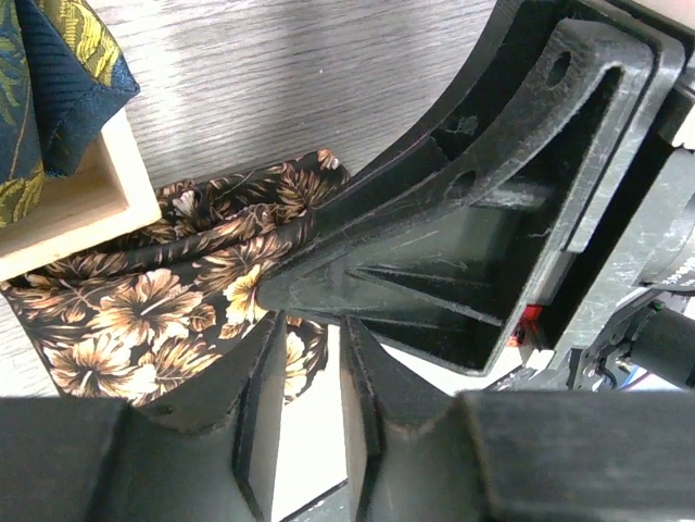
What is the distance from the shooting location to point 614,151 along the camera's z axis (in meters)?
0.10

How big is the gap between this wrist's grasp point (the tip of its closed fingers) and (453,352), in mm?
47

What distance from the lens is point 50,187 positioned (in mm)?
129

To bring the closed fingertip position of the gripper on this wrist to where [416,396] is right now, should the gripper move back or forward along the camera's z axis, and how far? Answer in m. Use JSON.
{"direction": "back", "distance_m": 0.070}

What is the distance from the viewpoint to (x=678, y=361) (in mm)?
430

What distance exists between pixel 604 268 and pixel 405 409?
78 mm

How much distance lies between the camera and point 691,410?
35 mm

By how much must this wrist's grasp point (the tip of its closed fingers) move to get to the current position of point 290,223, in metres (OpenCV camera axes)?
(-0.008, -0.032, 0.012)

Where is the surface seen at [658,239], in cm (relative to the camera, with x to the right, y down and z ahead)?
(7.5, -0.5, 11.7)

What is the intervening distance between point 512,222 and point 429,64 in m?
0.11

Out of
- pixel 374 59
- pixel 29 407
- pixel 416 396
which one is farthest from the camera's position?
pixel 374 59

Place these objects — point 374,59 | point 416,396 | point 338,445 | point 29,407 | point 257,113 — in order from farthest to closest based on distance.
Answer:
1. point 338,445
2. point 374,59
3. point 257,113
4. point 416,396
5. point 29,407

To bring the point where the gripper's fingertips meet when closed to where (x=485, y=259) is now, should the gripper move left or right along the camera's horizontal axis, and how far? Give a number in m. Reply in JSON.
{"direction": "right", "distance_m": 0.052}

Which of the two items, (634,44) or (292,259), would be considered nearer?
(634,44)

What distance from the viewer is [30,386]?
0.17 m

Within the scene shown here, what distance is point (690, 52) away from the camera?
0.328 feet

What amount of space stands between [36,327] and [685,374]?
492 millimetres

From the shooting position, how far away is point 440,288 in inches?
5.61

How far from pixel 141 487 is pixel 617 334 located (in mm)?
487

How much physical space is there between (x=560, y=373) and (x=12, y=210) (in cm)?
44.1

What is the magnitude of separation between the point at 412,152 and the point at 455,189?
39 mm

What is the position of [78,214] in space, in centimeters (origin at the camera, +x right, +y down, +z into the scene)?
(-6.8, -1.2, 11.4)

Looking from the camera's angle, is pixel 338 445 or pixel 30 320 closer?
pixel 30 320

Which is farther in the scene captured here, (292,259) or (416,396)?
(292,259)

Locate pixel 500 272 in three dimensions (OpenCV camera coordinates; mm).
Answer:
(44, 3, 140)

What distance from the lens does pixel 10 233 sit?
0.358 ft

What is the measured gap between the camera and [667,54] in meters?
0.09
